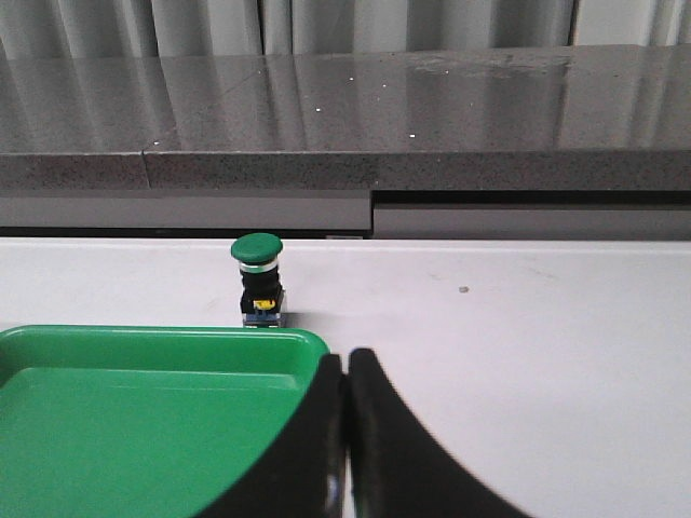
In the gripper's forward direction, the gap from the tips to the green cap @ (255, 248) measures 265 millimeters.
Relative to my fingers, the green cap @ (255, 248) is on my left.
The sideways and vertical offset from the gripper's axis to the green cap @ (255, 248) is 69 millimeters left and 67 millimeters down.
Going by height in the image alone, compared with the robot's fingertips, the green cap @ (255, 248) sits higher.
